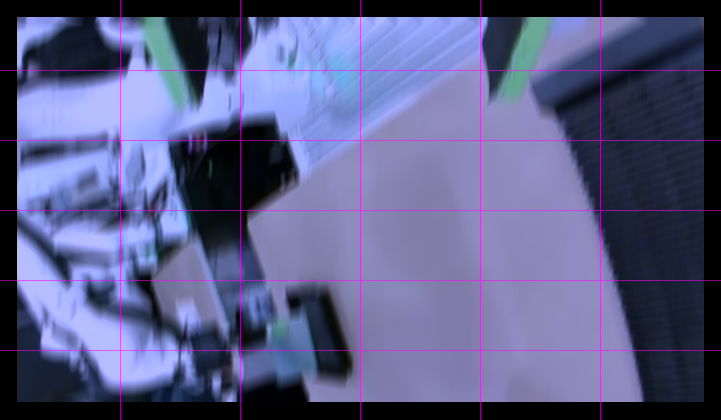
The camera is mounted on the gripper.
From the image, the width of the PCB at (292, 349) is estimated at 8.1 centimetres.
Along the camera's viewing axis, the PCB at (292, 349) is 96.0 centimetres out.
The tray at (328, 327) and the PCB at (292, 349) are 8.8 centimetres apart.
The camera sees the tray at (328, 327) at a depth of 94.0 centimetres.
